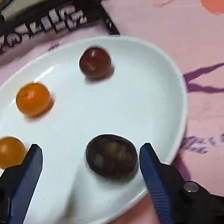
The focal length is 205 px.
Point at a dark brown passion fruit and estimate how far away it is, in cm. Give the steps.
Pixel: (112, 157)
Edge pixels: (108, 180), (115, 135)
Apparent span = sqrt((115 - 108)**2 + (180 - 135)**2) = 46 px
Physical span ~ 3.6 cm
Depth = focal length * physical span / apparent span = 205 * 3.6 / 46 = 16.0 cm
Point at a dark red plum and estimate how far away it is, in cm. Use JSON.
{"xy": [95, 63], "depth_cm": 23.8}
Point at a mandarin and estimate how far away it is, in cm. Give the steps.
Pixel: (33, 99)
Edge pixels: (24, 85), (43, 114)
Apparent span = sqrt((43 - 24)**2 + (114 - 85)**2) = 35 px
Physical span ~ 4.3 cm
Depth = focal length * physical span / apparent span = 205 * 4.3 / 35 = 25.2 cm
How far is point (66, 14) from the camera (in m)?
0.371
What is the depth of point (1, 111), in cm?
27.0
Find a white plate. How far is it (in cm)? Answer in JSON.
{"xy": [128, 108], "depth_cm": 20.8}
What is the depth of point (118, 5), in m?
0.416
